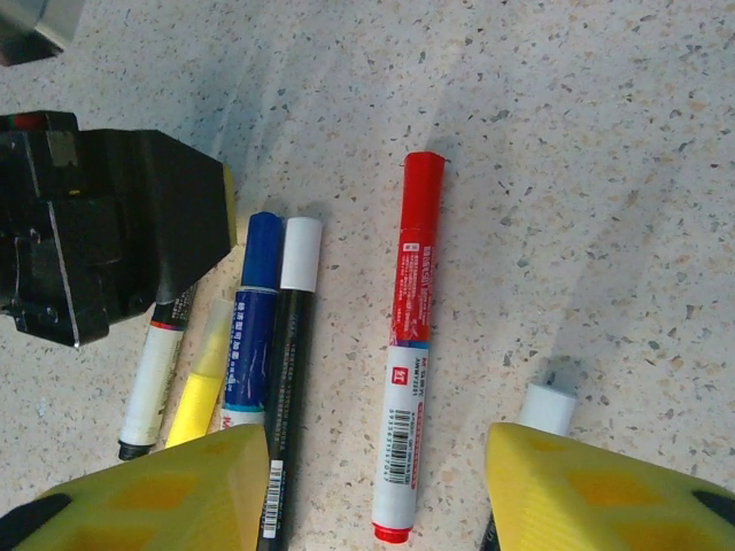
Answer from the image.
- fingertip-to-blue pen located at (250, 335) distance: 4.2 inches
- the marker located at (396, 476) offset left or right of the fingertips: Right by 0.3 inches
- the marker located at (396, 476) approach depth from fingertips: 1.7 inches
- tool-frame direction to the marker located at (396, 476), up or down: Down
